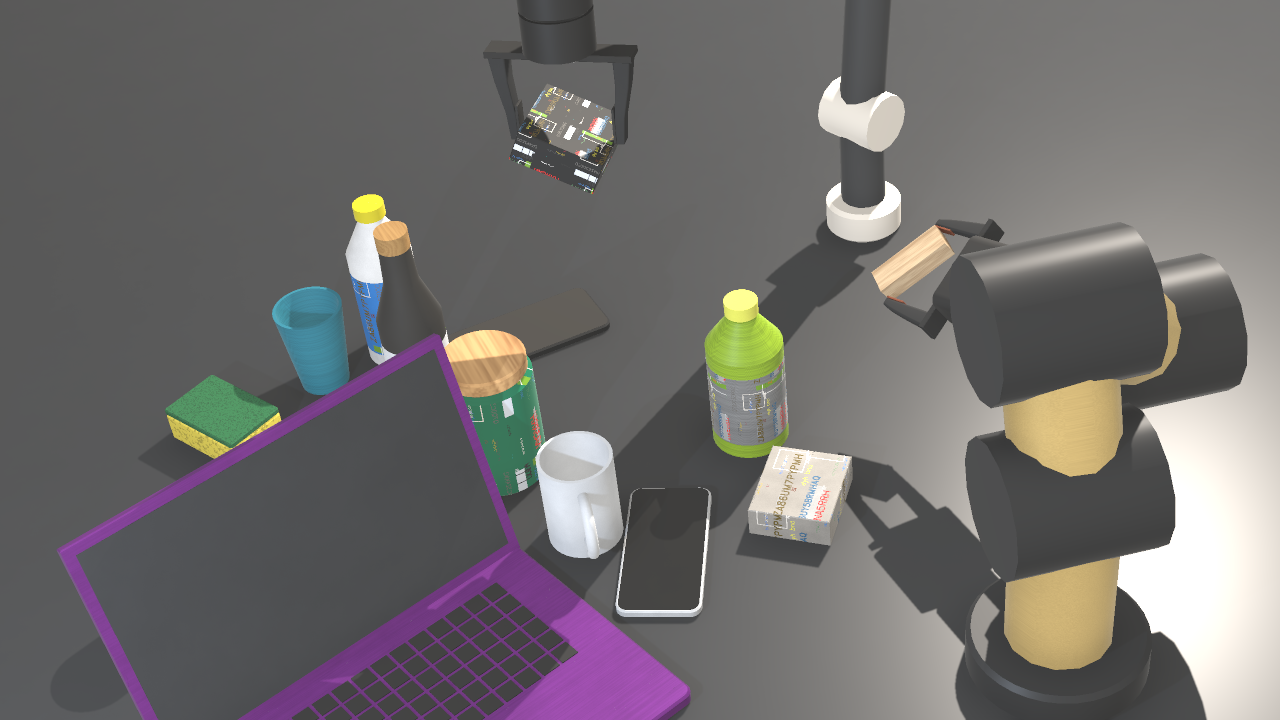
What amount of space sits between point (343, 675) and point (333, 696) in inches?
0.88

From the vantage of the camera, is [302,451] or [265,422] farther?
[265,422]

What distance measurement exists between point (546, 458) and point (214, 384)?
38.3 centimetres

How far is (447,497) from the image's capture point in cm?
153.9

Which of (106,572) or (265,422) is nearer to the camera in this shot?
(106,572)

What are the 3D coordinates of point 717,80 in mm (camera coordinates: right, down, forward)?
(92, -332, 2184)

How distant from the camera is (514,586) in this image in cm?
155.6

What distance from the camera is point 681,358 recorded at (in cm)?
178.9

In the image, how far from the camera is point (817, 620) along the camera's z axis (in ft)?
4.953

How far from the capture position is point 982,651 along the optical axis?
4.665ft

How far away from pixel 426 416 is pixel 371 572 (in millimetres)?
135

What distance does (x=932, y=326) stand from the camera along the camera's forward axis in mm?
1573

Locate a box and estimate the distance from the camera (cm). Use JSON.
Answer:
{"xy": [800, 495], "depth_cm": 158.4}

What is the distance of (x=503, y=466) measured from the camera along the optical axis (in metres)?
1.632

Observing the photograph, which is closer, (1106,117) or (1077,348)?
(1077,348)

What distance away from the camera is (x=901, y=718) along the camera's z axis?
1.423 meters

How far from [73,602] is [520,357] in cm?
44.7

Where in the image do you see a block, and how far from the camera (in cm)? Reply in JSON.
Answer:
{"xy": [913, 262], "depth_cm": 161.9}

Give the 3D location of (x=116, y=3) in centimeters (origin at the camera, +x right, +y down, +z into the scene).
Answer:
(-70.9, -48.3, 249.1)
